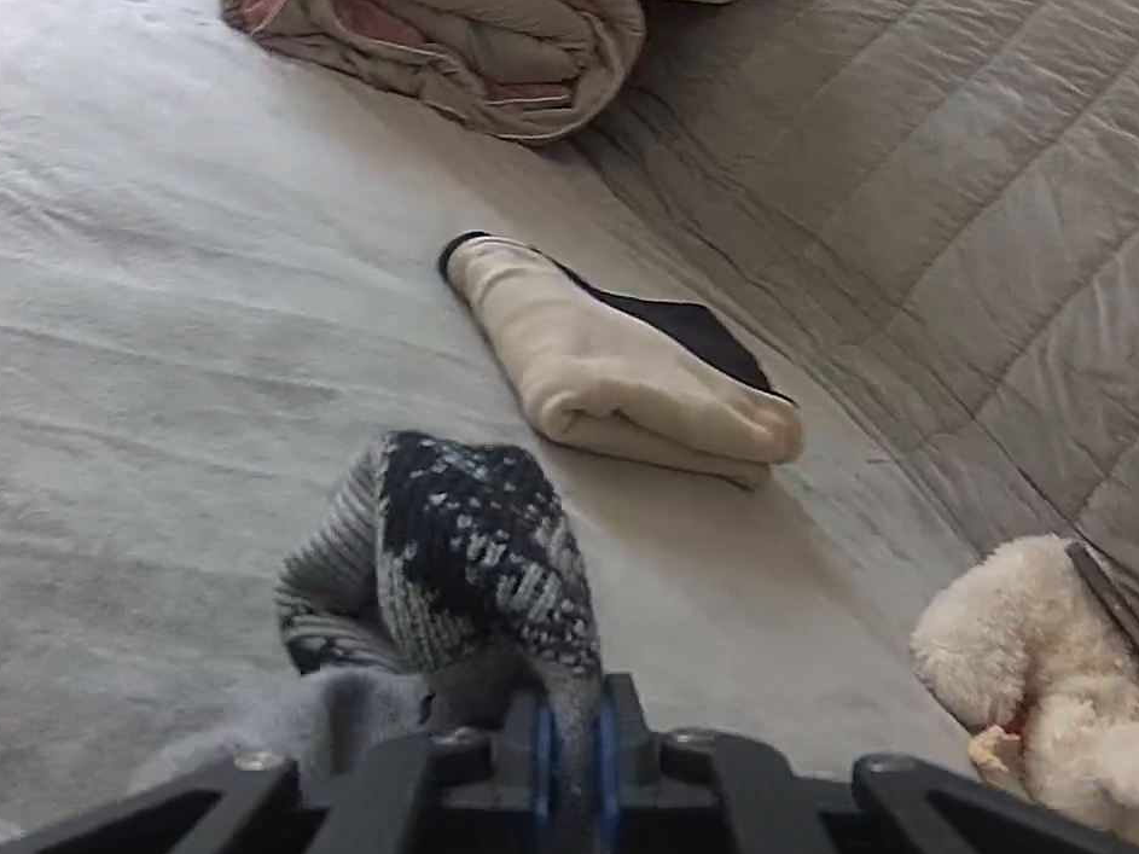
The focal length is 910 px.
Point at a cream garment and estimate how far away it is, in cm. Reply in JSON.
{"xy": [611, 375], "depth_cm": 48.9}
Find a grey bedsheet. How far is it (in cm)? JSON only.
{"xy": [1114, 265], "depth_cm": 72.5}
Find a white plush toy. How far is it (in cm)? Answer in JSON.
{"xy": [1020, 652], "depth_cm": 52.0}
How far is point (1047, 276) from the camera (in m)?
0.76
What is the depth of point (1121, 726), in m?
0.47
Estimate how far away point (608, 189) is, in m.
1.08
